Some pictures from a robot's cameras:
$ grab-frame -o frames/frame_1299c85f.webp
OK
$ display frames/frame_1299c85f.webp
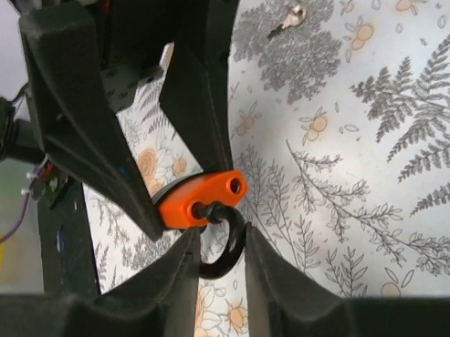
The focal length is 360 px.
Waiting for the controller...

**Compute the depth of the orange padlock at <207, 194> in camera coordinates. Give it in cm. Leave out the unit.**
17.7

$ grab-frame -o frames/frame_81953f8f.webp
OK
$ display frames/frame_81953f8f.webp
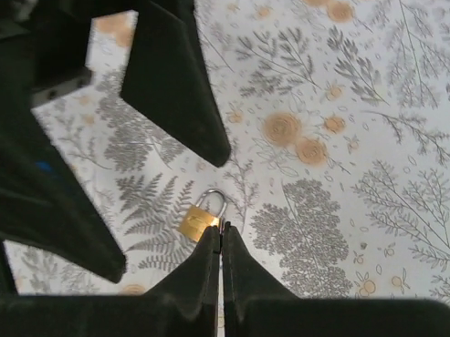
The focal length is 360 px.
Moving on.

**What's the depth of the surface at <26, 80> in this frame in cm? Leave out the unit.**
15.0

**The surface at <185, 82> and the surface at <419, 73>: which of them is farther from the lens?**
surface at <419, 73>

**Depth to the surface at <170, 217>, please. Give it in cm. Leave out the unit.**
37.6

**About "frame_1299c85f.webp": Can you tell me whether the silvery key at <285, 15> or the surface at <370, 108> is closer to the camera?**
surface at <370, 108>

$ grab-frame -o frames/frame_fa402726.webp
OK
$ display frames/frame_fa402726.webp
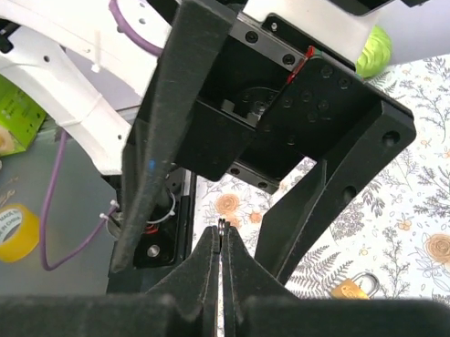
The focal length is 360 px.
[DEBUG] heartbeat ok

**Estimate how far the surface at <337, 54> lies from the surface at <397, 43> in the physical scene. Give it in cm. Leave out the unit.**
63.0

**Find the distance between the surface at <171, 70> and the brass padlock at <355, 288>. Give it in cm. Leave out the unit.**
38.1

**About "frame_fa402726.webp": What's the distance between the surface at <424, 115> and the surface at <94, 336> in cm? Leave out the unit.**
64.9

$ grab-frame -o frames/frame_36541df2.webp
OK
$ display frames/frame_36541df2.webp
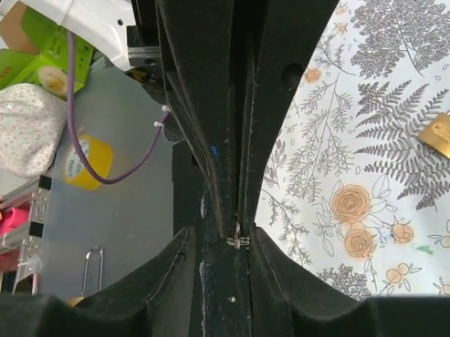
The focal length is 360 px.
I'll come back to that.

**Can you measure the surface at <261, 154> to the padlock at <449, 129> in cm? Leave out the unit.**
25.4

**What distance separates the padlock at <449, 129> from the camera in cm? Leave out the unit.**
31.4

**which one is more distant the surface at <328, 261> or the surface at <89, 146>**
surface at <89, 146>

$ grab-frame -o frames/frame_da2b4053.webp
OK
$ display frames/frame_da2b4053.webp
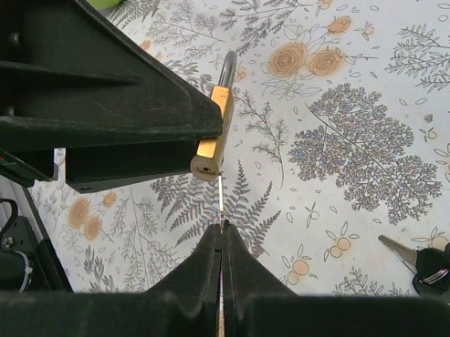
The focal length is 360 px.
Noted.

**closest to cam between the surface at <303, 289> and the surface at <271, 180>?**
surface at <303, 289>

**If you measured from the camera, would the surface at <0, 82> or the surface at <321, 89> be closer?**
surface at <0, 82>

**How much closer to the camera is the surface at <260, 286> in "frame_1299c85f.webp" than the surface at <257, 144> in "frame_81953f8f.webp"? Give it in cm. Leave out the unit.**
30.0

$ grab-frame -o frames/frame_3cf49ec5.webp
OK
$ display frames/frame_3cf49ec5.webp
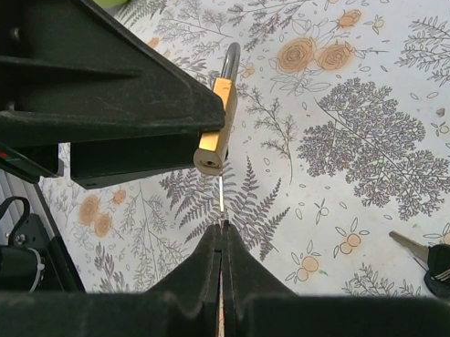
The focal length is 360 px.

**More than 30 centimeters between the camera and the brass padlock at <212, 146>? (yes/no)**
no

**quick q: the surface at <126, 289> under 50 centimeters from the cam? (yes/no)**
yes

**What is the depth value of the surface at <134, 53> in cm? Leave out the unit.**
13.8

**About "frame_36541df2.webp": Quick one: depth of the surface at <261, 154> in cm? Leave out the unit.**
14.0

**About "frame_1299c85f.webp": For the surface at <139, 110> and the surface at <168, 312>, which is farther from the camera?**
surface at <139, 110>

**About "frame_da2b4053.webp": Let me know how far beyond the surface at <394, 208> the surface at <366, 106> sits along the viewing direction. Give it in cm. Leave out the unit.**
4.1

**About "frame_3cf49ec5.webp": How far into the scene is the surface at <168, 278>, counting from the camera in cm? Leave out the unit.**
8.9

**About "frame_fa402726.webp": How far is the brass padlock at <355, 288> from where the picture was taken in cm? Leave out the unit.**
42.5

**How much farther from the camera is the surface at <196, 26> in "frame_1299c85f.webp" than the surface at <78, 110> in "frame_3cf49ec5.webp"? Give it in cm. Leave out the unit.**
4.2

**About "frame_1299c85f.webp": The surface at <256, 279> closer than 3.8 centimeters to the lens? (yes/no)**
no

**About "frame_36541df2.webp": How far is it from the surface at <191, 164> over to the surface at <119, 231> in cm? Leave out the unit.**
16.9

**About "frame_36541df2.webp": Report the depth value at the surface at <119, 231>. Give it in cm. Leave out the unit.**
57.4

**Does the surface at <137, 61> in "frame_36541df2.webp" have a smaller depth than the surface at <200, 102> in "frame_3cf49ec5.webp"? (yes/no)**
no

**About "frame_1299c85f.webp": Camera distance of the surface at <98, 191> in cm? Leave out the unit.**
19.7

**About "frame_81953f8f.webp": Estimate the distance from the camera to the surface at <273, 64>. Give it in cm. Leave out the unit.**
41.4

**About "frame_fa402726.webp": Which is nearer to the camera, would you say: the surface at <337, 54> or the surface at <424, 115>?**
surface at <337, 54>

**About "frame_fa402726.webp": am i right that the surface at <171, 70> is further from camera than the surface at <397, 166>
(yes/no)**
no

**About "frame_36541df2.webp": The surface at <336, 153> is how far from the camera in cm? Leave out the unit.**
38.7

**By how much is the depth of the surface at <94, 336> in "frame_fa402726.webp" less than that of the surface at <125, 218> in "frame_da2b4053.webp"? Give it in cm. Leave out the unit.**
36.0

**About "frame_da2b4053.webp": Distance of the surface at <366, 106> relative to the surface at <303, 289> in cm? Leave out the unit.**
15.3

